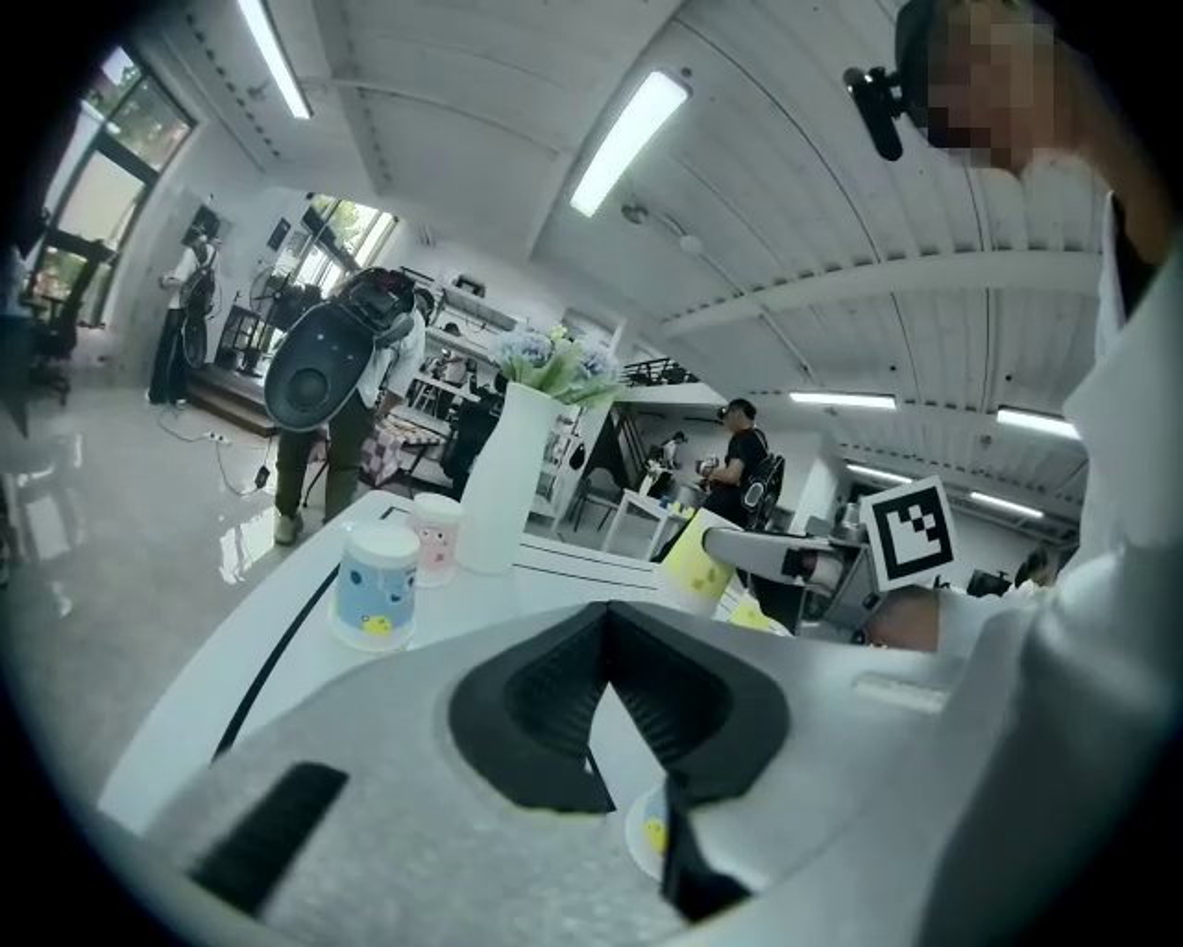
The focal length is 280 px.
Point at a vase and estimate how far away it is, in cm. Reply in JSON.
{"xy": [503, 481], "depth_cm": 32.4}
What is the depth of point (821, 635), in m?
0.158
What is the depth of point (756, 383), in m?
4.000
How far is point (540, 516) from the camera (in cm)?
313.9
